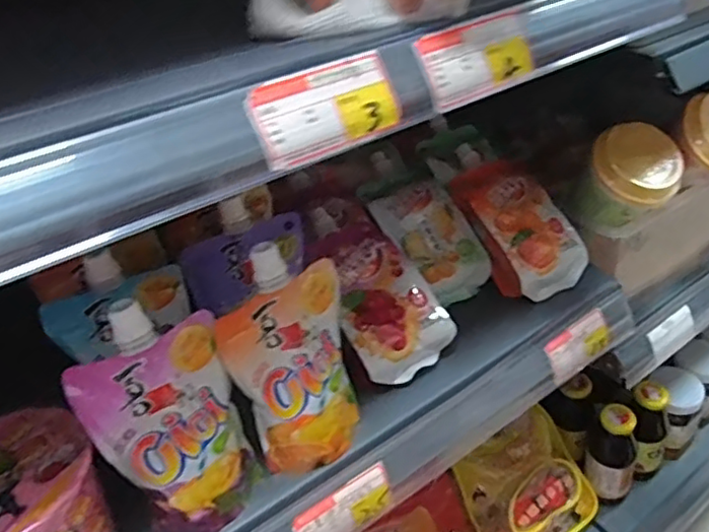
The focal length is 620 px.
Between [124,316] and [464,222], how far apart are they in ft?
1.11

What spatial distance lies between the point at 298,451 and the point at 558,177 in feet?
1.52

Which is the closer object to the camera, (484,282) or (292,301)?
(292,301)

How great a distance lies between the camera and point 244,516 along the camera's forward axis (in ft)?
1.44

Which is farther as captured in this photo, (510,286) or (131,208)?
(510,286)

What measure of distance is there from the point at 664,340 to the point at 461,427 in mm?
305

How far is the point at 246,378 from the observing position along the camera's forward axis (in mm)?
407

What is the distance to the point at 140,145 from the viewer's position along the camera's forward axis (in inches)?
10.82

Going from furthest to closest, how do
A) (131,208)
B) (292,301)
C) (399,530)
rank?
(399,530) → (292,301) → (131,208)

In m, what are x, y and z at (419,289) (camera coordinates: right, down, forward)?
(0.055, 0.018, 0.516)

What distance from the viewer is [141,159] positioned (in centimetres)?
27.6

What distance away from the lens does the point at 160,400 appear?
14.74 inches

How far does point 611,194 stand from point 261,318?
1.083ft

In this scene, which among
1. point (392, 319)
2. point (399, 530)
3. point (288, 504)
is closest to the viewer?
point (288, 504)

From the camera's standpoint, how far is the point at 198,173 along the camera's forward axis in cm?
28.1

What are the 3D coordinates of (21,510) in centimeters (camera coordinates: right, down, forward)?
(-17.1, 12.5, 35.4)

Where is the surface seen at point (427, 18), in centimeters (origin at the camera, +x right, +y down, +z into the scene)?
(3.9, -13.1, 31.6)

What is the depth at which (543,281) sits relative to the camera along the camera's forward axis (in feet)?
1.80

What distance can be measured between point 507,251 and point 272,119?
0.32 metres

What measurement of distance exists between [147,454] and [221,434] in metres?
0.04

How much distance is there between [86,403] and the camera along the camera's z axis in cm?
36.4

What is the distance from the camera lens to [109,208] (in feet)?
0.91

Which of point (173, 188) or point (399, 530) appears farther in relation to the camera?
point (399, 530)
